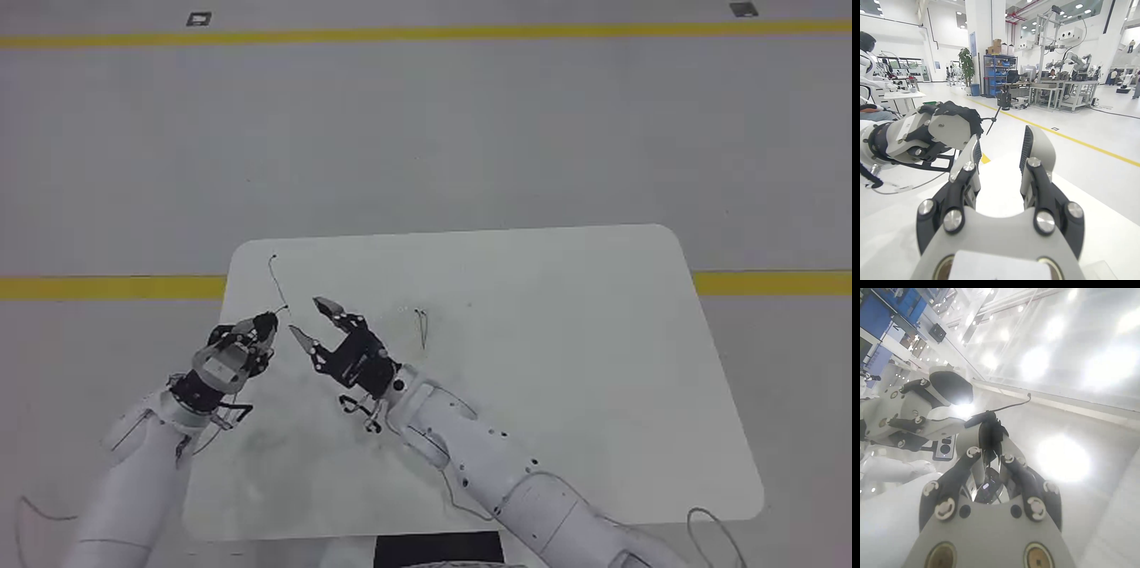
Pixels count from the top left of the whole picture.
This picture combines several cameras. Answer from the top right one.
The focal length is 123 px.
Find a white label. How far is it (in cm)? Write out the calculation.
Position in the image: (1000, 270)
Endpoints: (950, 269), (1050, 269)
Apparent size = 1050 - 950 = 100 px
True size ≈ 3.5 cm
Depth = focal length * true size / apparent size = 123 * 3.5 / 100 = 4.3 cm
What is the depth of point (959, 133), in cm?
13.9
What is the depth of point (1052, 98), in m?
3.837
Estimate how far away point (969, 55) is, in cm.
484.3
